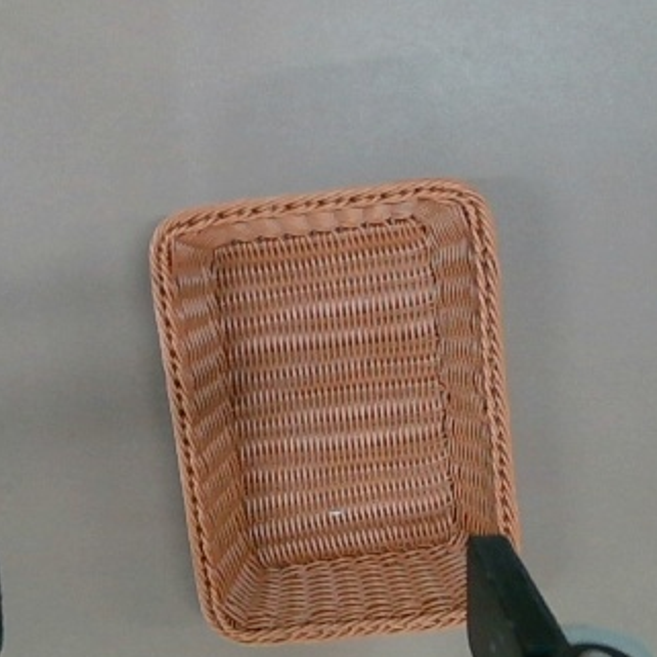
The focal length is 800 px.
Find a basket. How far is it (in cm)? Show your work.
Location: (330, 322)
Edge pixels: (316, 194), (365, 633)
Size in the image = √((365 − 316)² + (633 − 194)²) = 442 px
Real size ≈ 33.2 cm
Distance from the camera = focal length × real size / size in the image = 800 × 33.2 / 442 = 60.1 cm
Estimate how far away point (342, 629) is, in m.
0.595
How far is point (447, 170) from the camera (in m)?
0.608
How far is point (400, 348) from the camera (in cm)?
62.5
